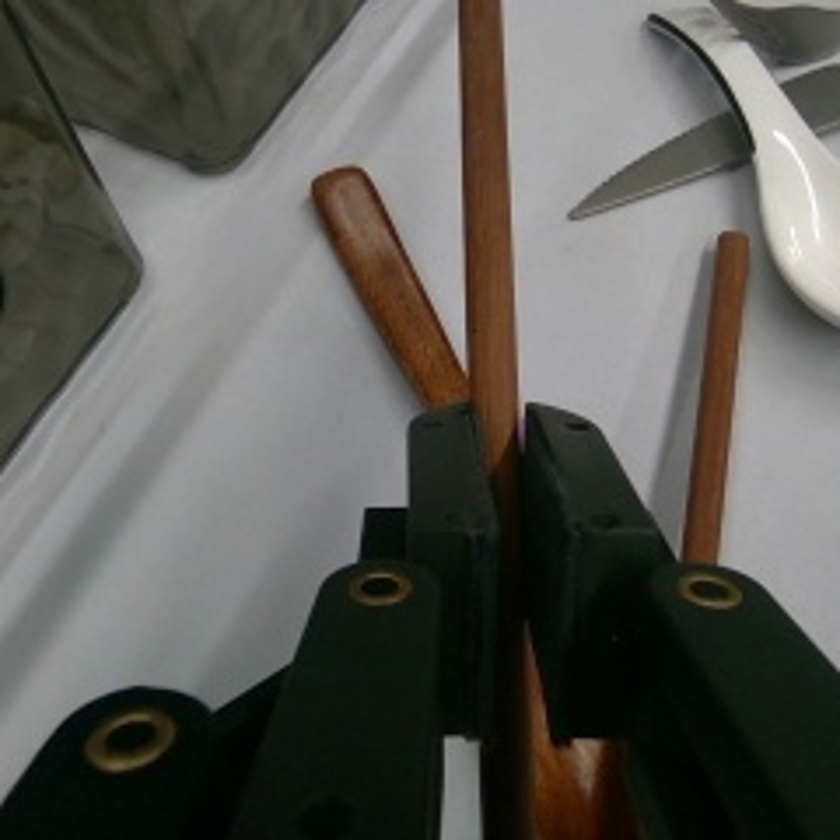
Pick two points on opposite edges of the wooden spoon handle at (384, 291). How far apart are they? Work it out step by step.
Physical size ~ 1.4 cm
Endpoints: (365, 301), (415, 276)
Size in the image = sqrt((415 - 365)**2 + (301 - 276)**2) = 56 px
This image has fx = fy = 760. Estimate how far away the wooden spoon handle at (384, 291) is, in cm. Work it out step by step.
Distance = focal length * physical size / size in the image = 760 * 1.4 / 56 = 19.0 cm
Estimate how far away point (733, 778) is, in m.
0.054
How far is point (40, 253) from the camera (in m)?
0.153
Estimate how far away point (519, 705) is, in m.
0.089
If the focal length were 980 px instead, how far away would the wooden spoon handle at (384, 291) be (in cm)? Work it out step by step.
Distance = focal length * physical size / size in the image = 980 * 1.4 / 56 = 24.5 cm
